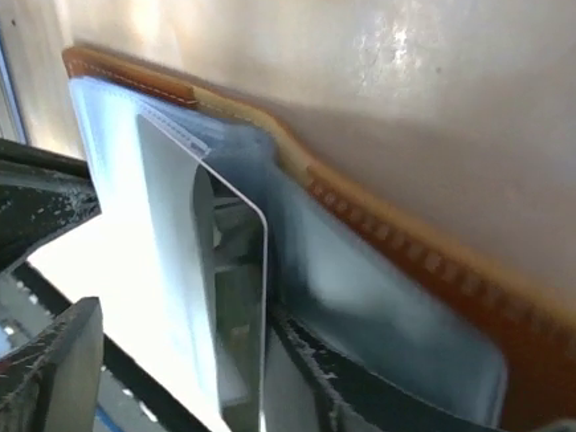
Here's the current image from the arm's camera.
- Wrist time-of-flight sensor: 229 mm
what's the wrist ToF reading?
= 229 mm
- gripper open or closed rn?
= It's open, with a gap between the two fingertips.
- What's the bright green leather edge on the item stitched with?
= The leather edge is brown, not green; the stitching is pale.
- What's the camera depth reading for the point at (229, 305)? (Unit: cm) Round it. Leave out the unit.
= 14
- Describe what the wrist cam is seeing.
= A brown leather-like item, which looks like a wallet, lies on a pale, shiny surface with clear plastic sleeves standing up from it. Two dark, rough-textured gripper fingertips come in from the bottom edge. A black object pokes in from the left side.
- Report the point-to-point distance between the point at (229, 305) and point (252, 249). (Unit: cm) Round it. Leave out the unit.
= 2
